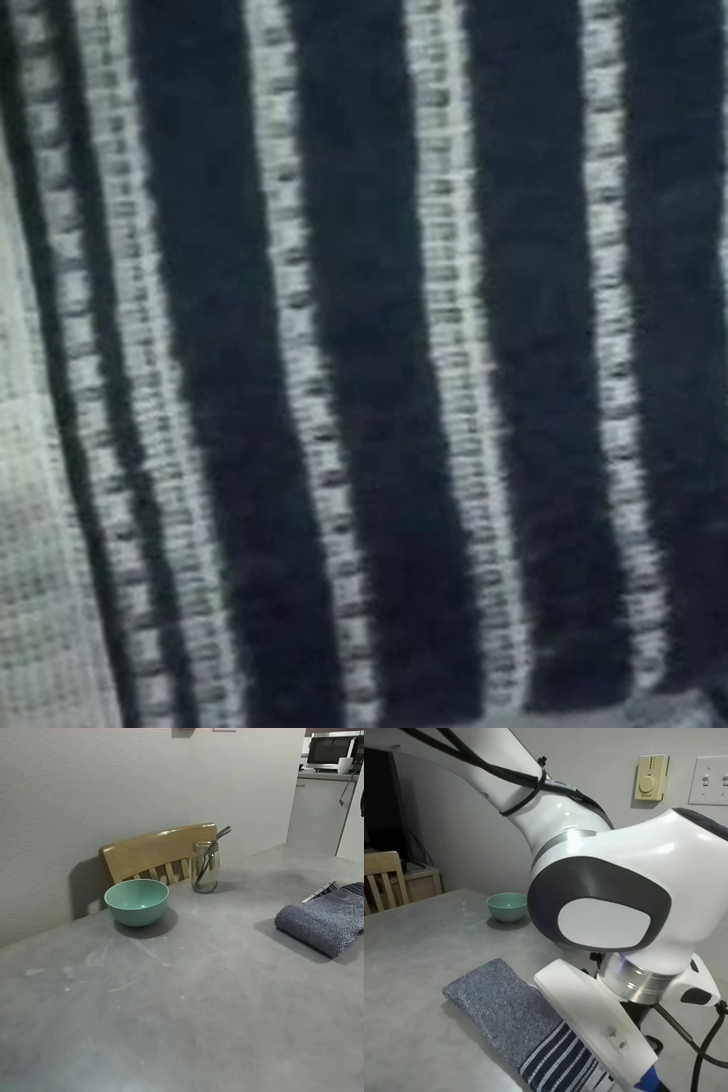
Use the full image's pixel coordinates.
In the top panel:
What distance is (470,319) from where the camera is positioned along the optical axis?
0.763 ft

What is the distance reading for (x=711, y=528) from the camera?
25.4 cm

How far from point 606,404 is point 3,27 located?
9.4cm

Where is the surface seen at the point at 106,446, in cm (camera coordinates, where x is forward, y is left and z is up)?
(22.3, 3.2, -1.0)

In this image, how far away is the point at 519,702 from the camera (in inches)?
9.91

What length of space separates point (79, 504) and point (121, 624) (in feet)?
0.054

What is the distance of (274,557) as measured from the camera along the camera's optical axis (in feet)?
0.759

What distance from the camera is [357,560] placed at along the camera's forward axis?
0.236 meters

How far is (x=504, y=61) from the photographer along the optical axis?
21.9 centimetres

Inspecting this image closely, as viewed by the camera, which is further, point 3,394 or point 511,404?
point 511,404

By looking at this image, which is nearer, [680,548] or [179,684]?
[179,684]

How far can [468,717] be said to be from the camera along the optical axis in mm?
249

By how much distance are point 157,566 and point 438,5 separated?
3.00 inches

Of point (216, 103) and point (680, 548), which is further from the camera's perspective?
point (680, 548)

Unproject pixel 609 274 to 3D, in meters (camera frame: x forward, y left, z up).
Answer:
(0.236, -0.029, 0.011)

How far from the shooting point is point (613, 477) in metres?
0.246

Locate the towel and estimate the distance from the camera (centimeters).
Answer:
(399,27), 21.3 centimeters
